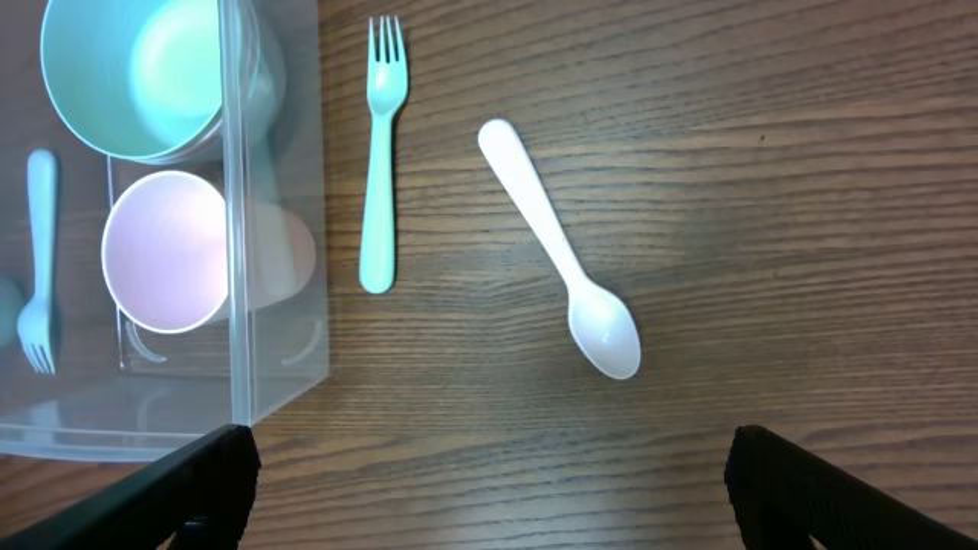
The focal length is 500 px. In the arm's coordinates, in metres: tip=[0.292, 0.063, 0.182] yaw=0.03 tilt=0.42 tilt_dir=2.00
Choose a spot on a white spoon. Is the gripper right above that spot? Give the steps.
White spoon: pixel (599, 318)
Spot straight below the gripper: (544, 321)
Gap right in the picture ≈ 0.031 m
Gap up in the picture ≈ 0.004 m
Picture right, in the arm's axes = (cos(yaw), sin(yaw)) = (cos(0.03), sin(0.03)) = (1.000, 0.030)
Picture up, in the arm's axes = (-sin(yaw), cos(yaw)) = (-0.030, 1.000)
Move = gap right · picture right + gap up · picture up = 0.031 · (1.000, 0.030) + 0.004 · (-0.030, 1.000) = (0.031, 0.005) m
New position = tip + move = (0.292, 0.063) + (0.031, 0.005) = (0.323, 0.068) m
Length of the move = √(0.031² + 0.005²) = 0.031 m
Lined up (within 0.02 m)? 0.031 ≥ 0.02, so no
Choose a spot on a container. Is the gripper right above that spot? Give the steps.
Container: pixel (144, 388)
Spot straight below the gripper: (544, 321)
Gap right in the picture ≈ -0.266 m
Gap up in the picture ≈ -0.052 m
Picture right, in the arm's axes = (cos(yaw), sin(yaw)) = (cos(0.03), sin(0.03)) = (1.000, 0.030)
Picture up, in the arm's axes = (-sin(yaw), cos(yaw)) = (-0.030, 1.000)
Move = gap right · picture right + gap up · picture up = -0.266 · (1.000, 0.030) + (-0.052) · (-0.030, 1.000) = (-0.264, -0.060) m
New position = tip + move = (0.292, 0.063) + (-0.264, -0.060) = (0.028, 0.003) m
Length of the move = √((-0.264)² + (-0.060)²) = 0.271 m
Lined up (within 0.02 m)? 0.271 ≥ 0.02, so no
